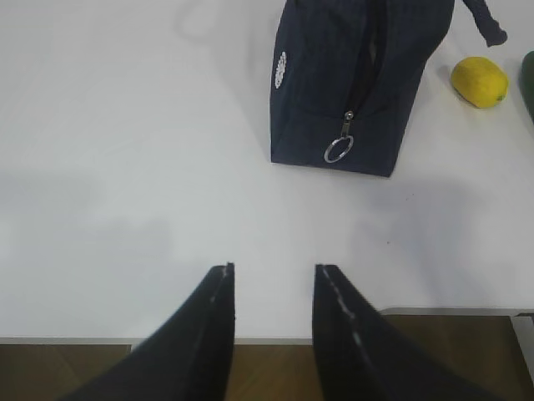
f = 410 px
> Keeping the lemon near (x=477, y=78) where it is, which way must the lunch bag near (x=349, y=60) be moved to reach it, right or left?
right
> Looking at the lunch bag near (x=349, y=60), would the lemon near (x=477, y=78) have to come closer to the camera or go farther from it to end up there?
closer
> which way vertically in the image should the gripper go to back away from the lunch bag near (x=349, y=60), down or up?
down
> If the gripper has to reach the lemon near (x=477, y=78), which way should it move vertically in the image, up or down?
up
